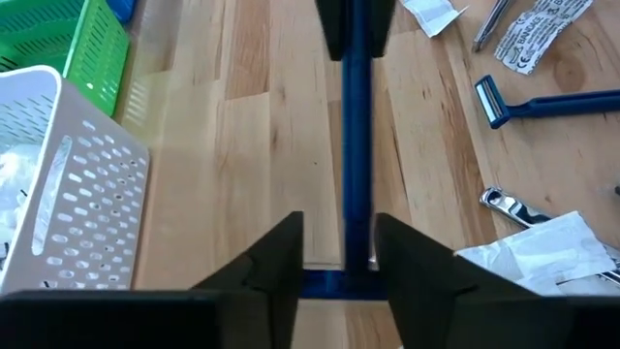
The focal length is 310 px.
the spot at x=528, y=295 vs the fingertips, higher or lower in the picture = lower
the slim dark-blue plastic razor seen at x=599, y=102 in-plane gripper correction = right 153 mm, up 35 mm
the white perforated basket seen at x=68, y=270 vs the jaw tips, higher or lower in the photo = lower
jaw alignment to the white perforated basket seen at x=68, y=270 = left 136 mm, down 45 mm
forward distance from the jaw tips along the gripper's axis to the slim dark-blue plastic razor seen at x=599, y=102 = 85 mm
